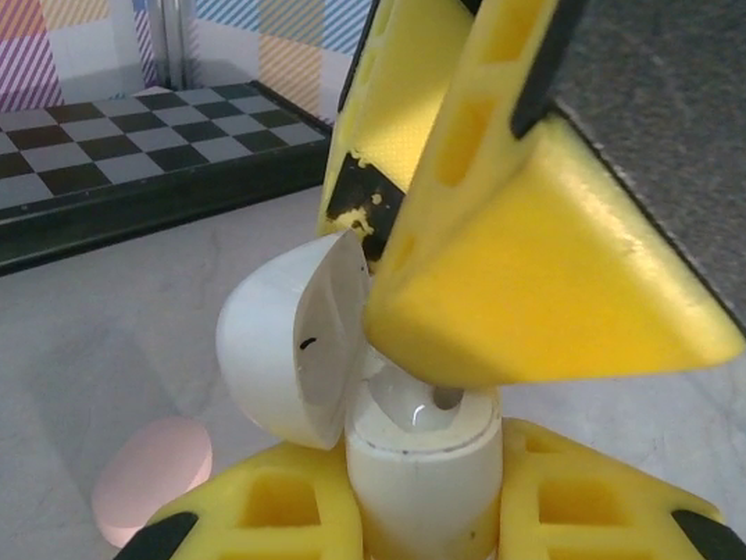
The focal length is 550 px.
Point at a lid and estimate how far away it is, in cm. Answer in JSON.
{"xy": [292, 343], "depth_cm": 5.9}
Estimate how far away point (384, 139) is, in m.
0.108
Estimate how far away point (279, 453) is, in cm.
7.2
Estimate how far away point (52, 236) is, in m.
0.384
